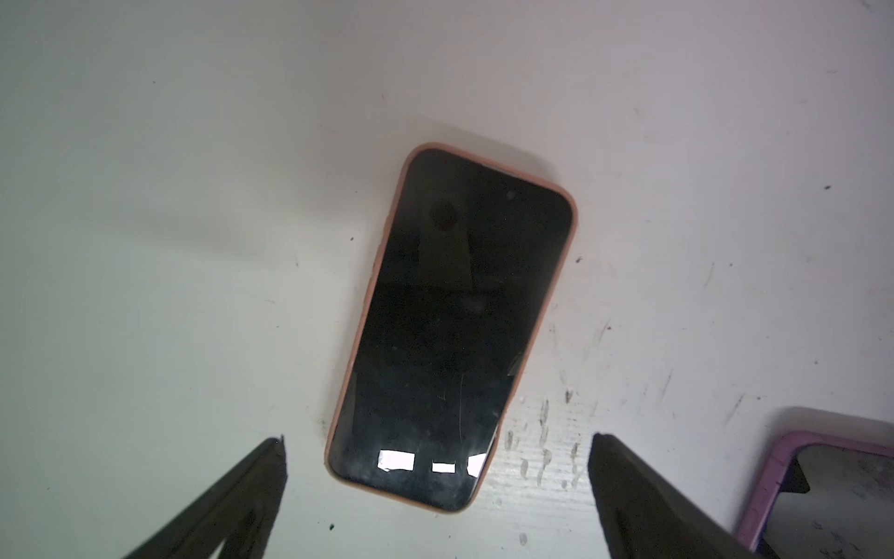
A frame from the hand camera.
Which side of the frame should the arm head for if it wants to avoid the purple case near (x=774, y=479): left or right?
left

From which side should air be blown at the purple case near (x=774, y=479) to move it toward the photo's middle, left or right?
right

